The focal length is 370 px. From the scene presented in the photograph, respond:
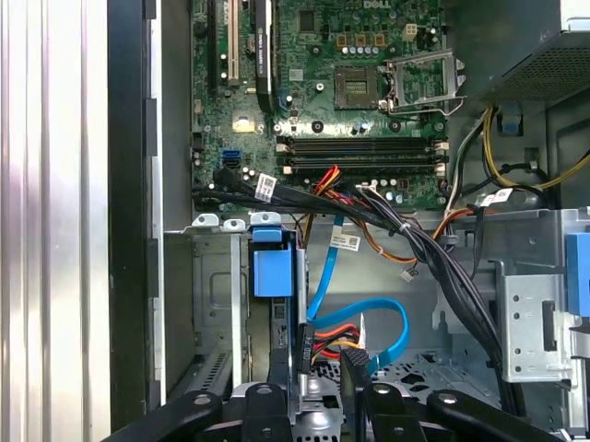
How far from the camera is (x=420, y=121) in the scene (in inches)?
13.93

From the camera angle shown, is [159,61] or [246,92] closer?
[159,61]

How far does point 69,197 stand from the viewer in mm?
365

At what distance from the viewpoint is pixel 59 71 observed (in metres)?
0.366

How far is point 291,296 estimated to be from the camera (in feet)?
0.703

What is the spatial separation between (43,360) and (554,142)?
1.818ft

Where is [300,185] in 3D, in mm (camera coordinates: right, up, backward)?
(7, 38, -350)

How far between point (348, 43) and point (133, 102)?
0.795 feet

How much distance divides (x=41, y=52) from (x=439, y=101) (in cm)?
39.7

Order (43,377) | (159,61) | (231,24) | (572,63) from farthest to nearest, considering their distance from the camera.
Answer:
(43,377) > (231,24) > (572,63) > (159,61)

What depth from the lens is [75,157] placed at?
1.199ft

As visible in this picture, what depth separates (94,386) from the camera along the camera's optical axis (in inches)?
14.24

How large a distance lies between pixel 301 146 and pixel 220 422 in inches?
10.75

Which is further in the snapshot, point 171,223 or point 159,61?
point 171,223

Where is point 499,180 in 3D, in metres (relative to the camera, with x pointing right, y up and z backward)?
(0.186, 0.040, -0.327)

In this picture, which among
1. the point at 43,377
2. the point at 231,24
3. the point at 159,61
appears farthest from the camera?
the point at 43,377

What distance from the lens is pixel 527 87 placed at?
0.980ft

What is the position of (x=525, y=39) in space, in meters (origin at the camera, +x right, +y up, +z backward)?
(0.159, 0.127, -0.247)

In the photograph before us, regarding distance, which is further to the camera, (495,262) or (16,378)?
(16,378)

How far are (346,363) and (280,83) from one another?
0.929 ft

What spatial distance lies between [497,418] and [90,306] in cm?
37.1

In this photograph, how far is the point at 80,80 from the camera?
14.44 inches

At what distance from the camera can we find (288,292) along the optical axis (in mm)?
209
